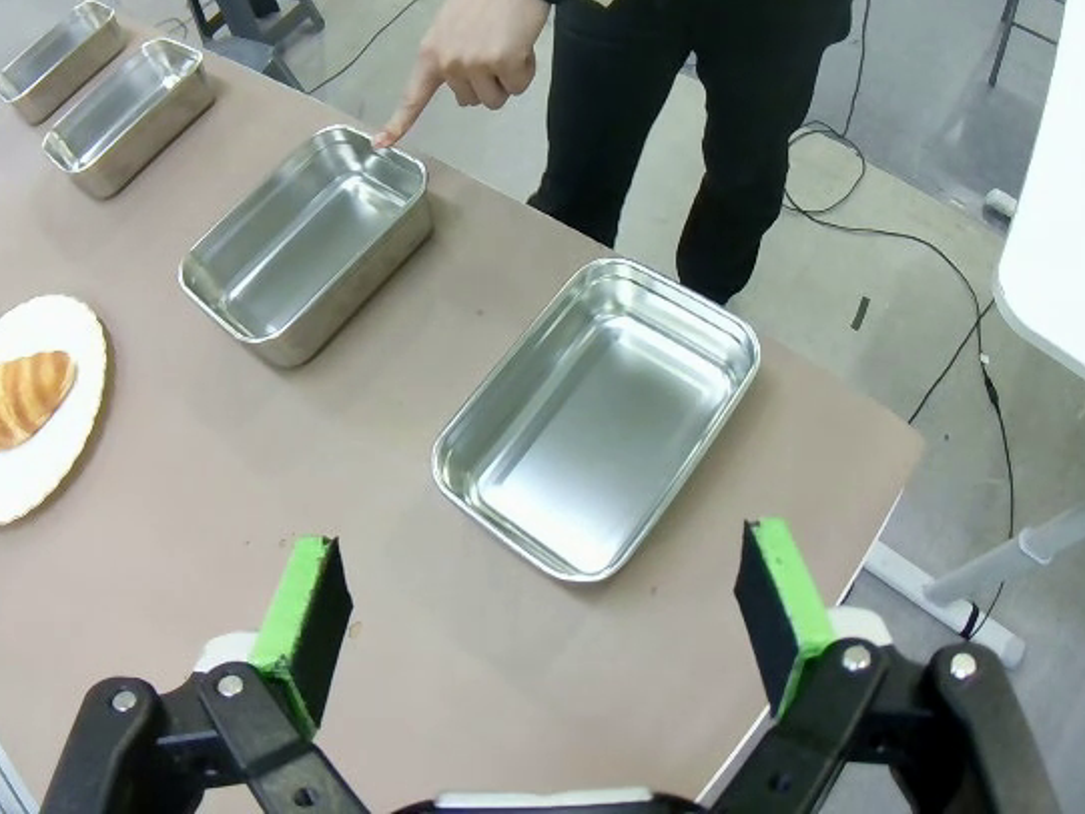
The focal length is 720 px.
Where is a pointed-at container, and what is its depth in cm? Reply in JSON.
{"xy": [303, 243], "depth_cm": 57.0}
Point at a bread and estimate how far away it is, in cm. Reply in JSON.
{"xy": [17, 399], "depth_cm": 50.2}
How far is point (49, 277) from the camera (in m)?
0.62
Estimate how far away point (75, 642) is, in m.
0.43
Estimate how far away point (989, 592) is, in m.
1.07
